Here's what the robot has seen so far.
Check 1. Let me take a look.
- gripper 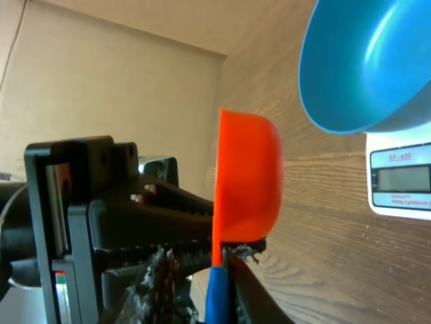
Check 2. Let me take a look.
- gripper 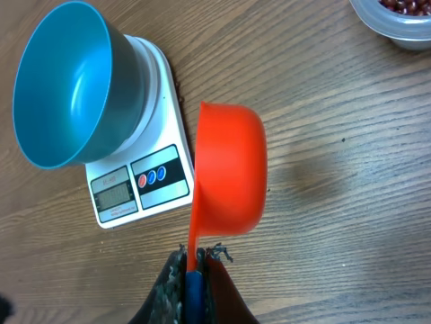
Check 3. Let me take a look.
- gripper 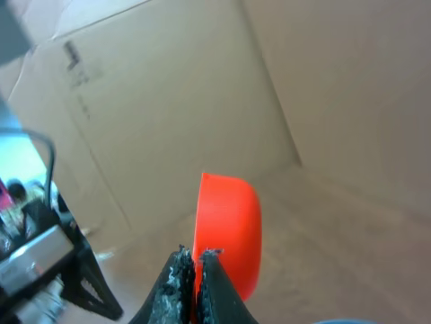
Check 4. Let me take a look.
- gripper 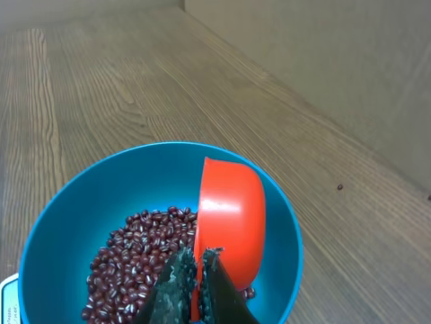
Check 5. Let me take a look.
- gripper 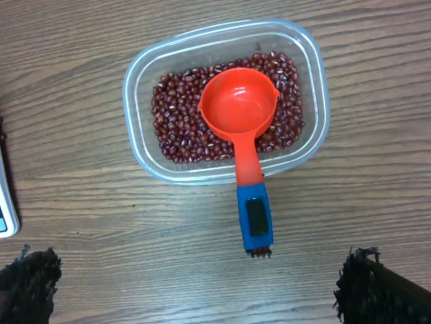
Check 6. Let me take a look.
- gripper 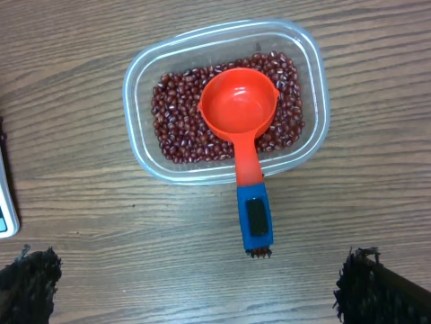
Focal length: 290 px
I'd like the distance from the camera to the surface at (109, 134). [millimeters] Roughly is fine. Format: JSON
{"result_mm": 315}
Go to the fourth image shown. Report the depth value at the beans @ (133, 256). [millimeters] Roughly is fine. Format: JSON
{"result_mm": 218}
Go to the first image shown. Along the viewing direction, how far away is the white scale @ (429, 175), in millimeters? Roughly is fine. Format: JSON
{"result_mm": 246}
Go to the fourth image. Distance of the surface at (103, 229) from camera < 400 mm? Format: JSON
{"result": true}
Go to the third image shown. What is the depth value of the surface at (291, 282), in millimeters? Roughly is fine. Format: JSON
{"result_mm": 527}
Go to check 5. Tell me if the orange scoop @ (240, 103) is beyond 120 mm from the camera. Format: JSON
{"result": true}
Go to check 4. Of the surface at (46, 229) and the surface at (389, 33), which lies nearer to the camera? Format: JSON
{"result": "surface at (46, 229)"}
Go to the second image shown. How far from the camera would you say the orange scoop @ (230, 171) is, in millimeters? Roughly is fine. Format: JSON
{"result_mm": 102}
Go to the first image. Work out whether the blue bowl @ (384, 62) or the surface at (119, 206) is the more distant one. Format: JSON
{"result": "blue bowl @ (384, 62)"}
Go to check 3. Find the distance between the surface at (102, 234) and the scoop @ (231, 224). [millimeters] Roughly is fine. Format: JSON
{"result_mm": 983}
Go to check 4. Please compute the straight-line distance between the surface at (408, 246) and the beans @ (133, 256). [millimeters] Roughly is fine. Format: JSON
{"result_mm": 260}
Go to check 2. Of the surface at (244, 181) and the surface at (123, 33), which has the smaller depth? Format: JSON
{"result": "surface at (244, 181)"}
